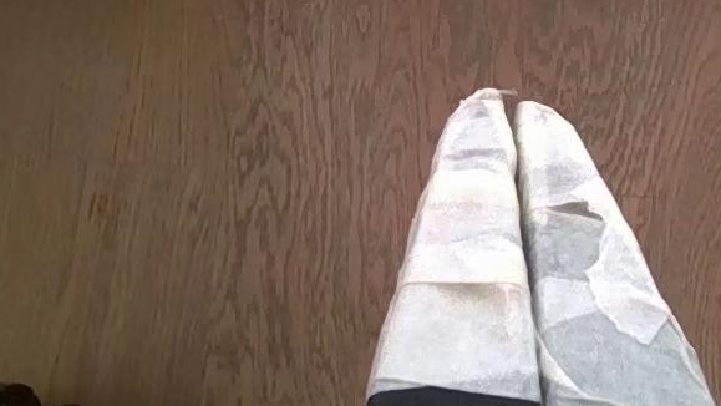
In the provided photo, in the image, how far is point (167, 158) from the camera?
73.8cm

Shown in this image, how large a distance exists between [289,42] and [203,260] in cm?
21.5

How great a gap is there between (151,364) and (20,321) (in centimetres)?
11.9

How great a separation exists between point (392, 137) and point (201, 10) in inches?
8.69

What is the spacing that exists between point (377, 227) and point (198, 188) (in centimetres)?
16.3

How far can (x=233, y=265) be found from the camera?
71.3 cm

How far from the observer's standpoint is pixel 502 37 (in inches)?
29.21

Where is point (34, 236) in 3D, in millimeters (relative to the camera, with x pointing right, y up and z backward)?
(-282, -28, -730)

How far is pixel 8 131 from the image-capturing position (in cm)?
75.3

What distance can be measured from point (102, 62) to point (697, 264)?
1.879 ft

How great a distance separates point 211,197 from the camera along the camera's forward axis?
0.73 m

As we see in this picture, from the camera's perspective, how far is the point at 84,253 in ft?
2.37

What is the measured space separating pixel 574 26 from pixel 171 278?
0.43 metres

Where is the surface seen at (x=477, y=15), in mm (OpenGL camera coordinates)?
(112, 178, -748)

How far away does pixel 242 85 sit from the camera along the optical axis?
74.9 cm

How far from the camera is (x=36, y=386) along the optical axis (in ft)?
2.30

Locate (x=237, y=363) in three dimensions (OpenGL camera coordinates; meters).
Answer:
(-0.101, -0.134, -0.695)

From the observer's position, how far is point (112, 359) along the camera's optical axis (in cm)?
70.1
